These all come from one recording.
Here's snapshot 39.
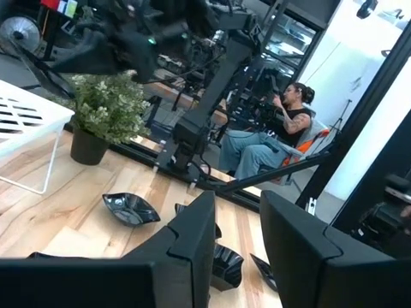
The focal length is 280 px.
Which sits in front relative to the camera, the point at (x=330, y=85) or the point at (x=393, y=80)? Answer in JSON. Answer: {"answer": "point at (x=393, y=80)"}
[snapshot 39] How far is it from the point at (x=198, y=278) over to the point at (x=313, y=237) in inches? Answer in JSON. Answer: {"answer_in": 1.2}
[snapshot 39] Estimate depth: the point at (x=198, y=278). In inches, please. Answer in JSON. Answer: {"answer_in": 2.6}
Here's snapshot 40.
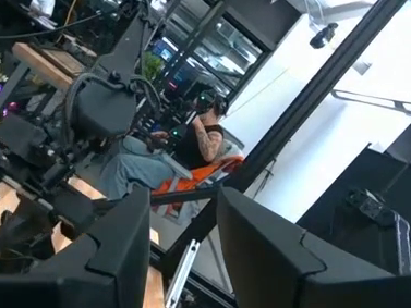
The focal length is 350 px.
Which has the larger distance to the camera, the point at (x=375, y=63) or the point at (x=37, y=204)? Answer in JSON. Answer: {"answer": "point at (x=375, y=63)"}
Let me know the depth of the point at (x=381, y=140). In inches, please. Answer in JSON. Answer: {"answer_in": 162.0}
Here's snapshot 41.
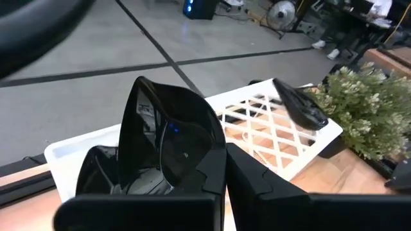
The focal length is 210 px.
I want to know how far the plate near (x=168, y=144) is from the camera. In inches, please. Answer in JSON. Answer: {"answer_in": 5.0}
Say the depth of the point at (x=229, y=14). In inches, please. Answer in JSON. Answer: {"answer_in": 159.2}
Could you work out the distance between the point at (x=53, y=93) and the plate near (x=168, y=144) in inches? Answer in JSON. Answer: {"answer_in": 69.6}
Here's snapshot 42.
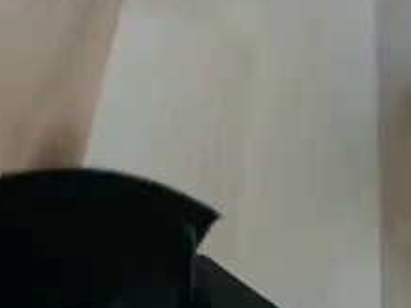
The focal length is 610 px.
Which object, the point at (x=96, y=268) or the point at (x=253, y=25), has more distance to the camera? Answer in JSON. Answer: {"answer": "point at (x=253, y=25)"}
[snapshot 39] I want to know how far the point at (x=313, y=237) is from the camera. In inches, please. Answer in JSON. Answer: {"answer_in": 2.6}
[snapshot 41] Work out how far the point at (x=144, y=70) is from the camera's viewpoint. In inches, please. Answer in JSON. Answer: {"answer_in": 79.6}
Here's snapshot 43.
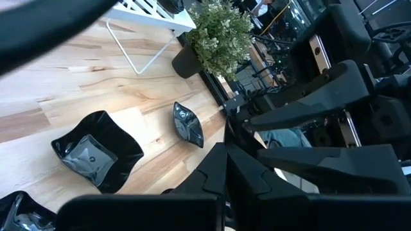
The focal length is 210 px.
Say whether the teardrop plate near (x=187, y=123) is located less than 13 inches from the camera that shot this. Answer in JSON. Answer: {"answer": false}
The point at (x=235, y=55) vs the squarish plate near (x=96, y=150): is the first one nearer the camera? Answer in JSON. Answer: {"answer": false}
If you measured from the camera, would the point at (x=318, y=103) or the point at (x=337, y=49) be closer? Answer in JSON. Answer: {"answer": "point at (x=318, y=103)"}
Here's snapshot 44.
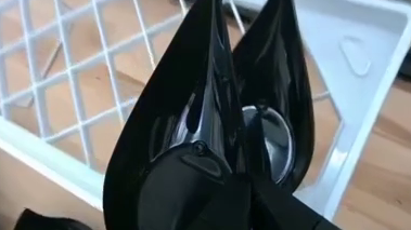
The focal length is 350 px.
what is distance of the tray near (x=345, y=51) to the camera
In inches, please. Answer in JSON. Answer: {"answer_in": 6.2}
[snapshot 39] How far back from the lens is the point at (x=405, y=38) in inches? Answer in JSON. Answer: {"answer_in": 24.7}
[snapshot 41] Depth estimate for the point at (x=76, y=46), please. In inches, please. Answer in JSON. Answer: {"answer_in": 77.8}
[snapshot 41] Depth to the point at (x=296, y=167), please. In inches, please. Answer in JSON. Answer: {"answer_in": 9.5}
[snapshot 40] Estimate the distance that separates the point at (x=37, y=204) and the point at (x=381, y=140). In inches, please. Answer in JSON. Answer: {"answer_in": 168.7}
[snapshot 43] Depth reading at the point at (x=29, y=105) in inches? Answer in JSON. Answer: {"answer_in": 9.9}
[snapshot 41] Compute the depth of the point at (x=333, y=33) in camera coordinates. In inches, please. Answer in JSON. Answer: {"answer_in": 152.3}
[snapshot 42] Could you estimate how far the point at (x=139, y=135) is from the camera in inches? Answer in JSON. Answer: {"answer_in": 6.8}
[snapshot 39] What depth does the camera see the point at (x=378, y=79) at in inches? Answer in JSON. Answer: {"answer_in": 25.9}
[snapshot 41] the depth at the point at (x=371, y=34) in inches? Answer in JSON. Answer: {"answer_in": 134.6}
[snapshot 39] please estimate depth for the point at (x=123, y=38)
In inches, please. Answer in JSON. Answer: {"answer_in": 14.4}
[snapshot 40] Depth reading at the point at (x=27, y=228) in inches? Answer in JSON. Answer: {"answer_in": 15.0}
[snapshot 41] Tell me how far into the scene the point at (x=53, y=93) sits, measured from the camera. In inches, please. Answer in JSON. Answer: {"answer_in": 59.2}
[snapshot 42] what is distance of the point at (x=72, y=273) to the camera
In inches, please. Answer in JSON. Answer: {"answer_in": 5.7}
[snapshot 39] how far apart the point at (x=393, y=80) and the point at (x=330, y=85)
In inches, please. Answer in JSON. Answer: {"answer_in": 143.5}
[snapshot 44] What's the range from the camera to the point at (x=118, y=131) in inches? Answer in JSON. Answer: {"answer_in": 13.6}
